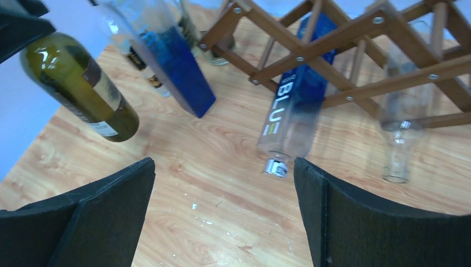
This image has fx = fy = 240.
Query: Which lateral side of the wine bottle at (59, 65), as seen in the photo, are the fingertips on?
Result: Right
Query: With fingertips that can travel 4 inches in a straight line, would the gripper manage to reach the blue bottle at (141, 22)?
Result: No
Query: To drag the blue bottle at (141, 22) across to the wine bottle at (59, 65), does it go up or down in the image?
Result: Down
